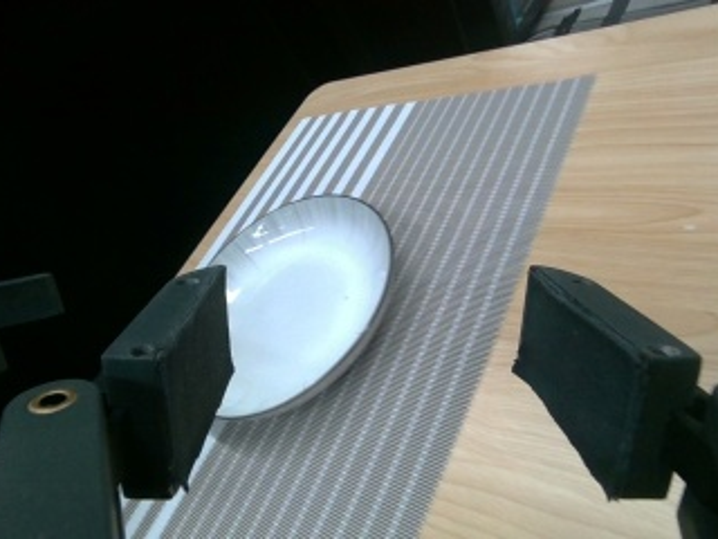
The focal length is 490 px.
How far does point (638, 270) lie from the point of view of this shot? About 25.1 centimetres
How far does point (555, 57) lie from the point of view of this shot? About 39.1 centimetres
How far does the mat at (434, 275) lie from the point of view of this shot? About 31.2 centimetres
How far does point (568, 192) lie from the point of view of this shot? About 30.2 centimetres
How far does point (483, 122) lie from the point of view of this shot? About 38.4 centimetres
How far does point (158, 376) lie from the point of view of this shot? About 6.8 centimetres
